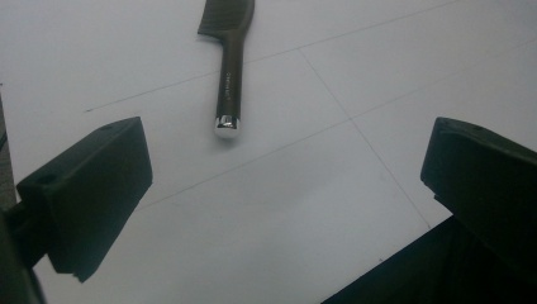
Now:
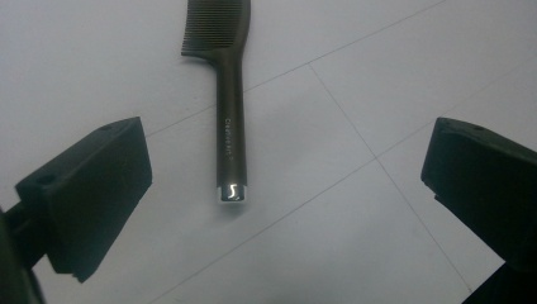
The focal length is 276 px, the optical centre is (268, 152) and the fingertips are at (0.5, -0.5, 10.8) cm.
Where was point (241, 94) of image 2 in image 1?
[241, 63]
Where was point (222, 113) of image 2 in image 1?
[224, 72]
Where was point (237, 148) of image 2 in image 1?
[234, 93]
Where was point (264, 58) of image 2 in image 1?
[262, 42]
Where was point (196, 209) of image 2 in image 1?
[198, 141]
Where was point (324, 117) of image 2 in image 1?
[309, 86]
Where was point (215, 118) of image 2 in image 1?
[219, 79]
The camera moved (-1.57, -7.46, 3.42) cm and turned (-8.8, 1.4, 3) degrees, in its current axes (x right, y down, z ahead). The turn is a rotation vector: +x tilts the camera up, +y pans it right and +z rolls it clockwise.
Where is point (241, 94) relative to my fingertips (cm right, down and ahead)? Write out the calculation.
In image 1: (241, 63)
Lens distortion: small
Without the rotation = (241, 63) rotated by (8.8, -1.4, -3) degrees = (226, 15)
Disparity in y = 15 − 94 = -79 px
Pixels from centre = 15 − 152 = -137 px
Depth = (focal length × move down − pixels from centre × move ahead) / disparity = (276 × (-7.46) − (-137) × 3.42) / (-79) = (-2058.96 − (-468.54)) / (-79) = -1590.42 / (-79) = 20.1 cm
Right of the camera = (x − centre x) × depth / focal length = (241 − 268) × 20.1 / 276 = -2.0 cm
Down from the camera = (y − centre y) × depth / focal length = (94 − 152) × 20.1 / 276 = -4.2 cm
From the fingertips = (right, down, depth) − fingertips = (-2.0, -4.2, 20.1) − (0.5, -0.5, 10.8) = (-2.5, -3.7, 9.3) cm
Between the fingers? no
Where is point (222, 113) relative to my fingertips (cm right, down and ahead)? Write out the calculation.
In image 1: (224, 72)
Lens distortion: small
Without the rotation = (224, 72) rotated by (8.8, -1.4, -3) degrees = (209, 26)
Disparity in y = 26 − 113 = -87 px
Pixels from centre = 26 − 152 = -126 px
Depth = (focal length × move down − pixels from centre × move ahead) / disparity = (276 × (-7.46) − (-126) × 3.42) / (-87) = (-2058.96 − (-430.92)) / (-87) = -1628.04 / (-87) = 18.7 cm
Right of the camera = (x − centre x) × depth / focal length = (222 − 268) × 18.7 / 276 = -3.1 cm
Down from the camera = (y − centre y) × depth / focal length = (113 − 152) × 18.7 / 276 = -2.6 cm
From the fingertips = (right, down, depth) − fingertips = (-3.1, -2.6, 18.7) − (0.5, -0.5, 10.8) = (-3.6, -2.1, 7.9) cm
Between the fingers? no
